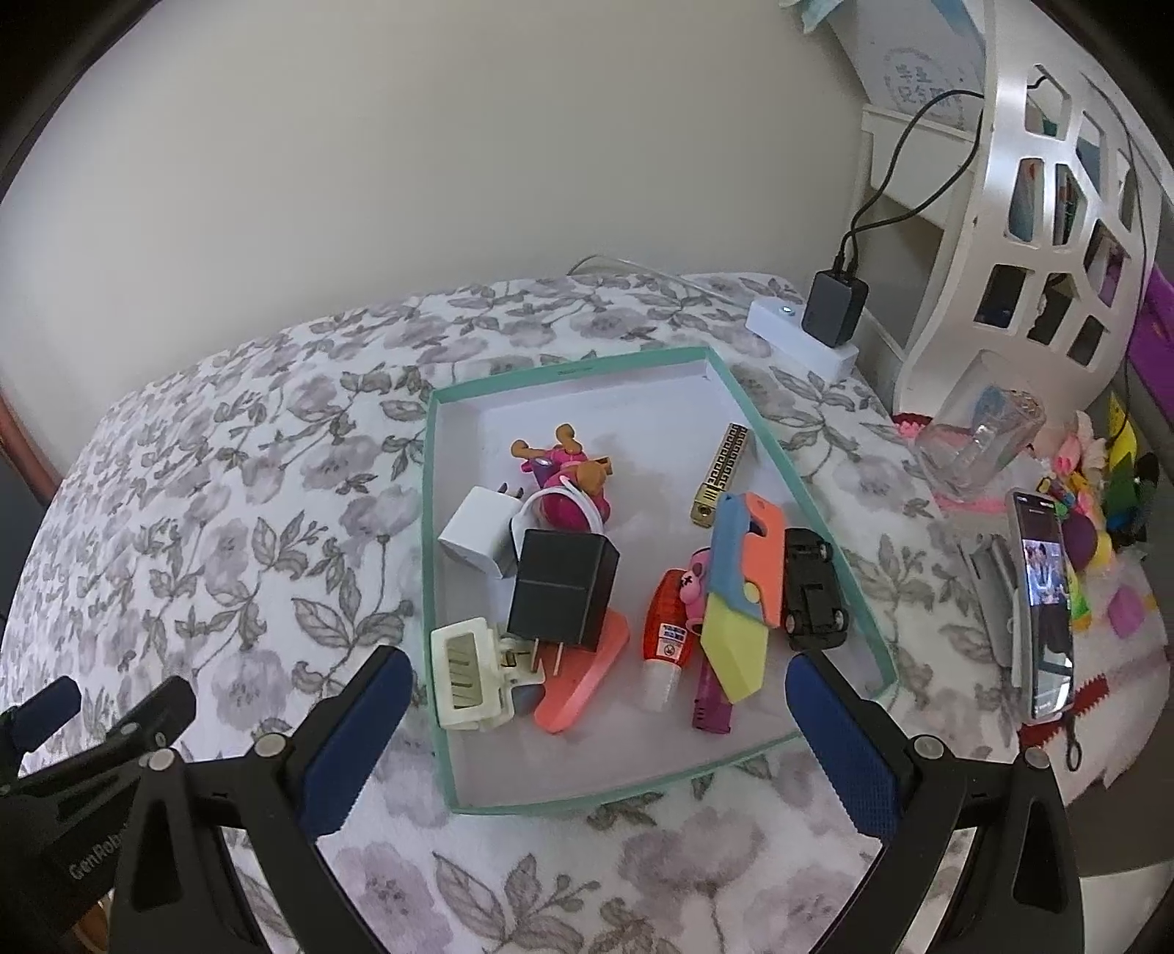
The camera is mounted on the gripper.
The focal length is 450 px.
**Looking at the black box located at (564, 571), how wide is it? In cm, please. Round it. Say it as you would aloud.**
four centimetres

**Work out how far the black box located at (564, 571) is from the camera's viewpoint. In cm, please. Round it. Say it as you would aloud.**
twenty centimetres

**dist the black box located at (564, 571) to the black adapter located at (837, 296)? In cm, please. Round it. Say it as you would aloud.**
thirty-three centimetres

